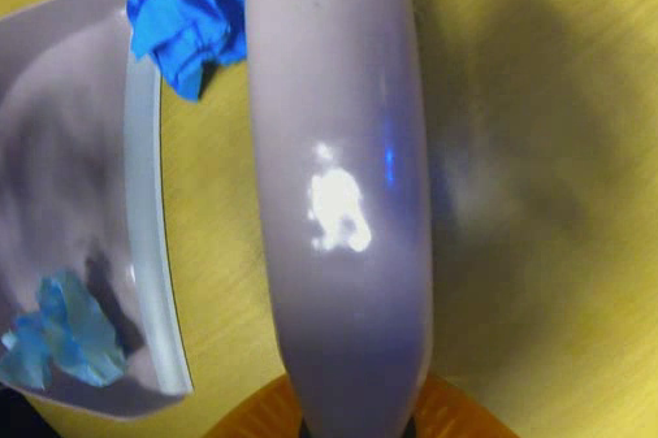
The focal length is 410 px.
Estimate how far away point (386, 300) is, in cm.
7.7
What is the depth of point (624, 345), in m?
0.130
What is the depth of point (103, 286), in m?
0.181
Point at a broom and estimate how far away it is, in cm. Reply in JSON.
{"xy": [340, 150], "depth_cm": 7.3}
